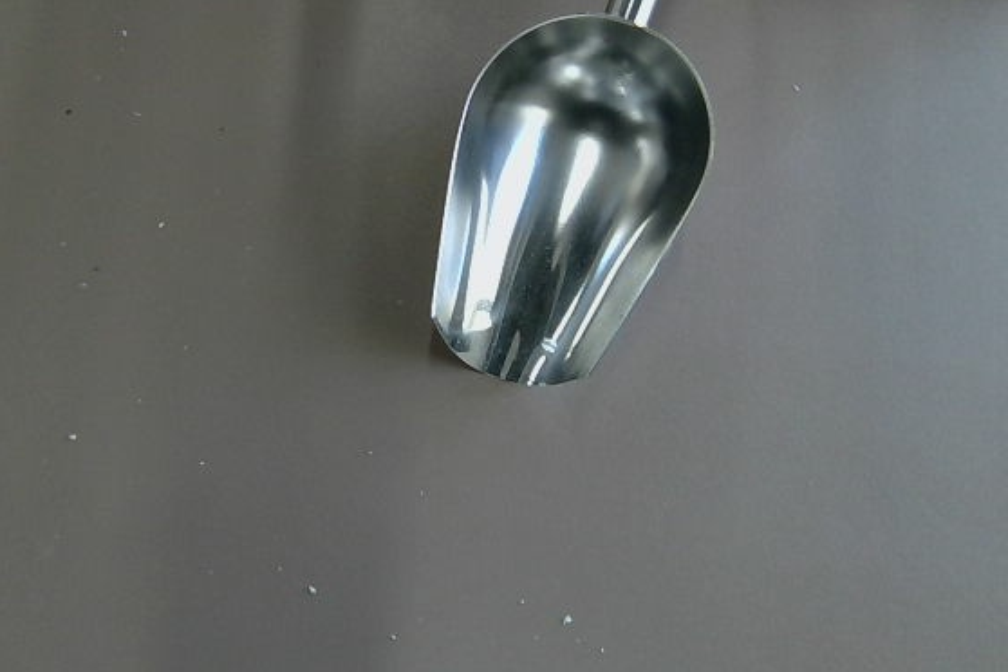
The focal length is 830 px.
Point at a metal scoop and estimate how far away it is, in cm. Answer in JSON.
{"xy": [584, 136], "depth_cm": 34.7}
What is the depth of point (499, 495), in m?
0.343
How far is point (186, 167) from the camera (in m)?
0.368
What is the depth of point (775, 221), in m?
0.360
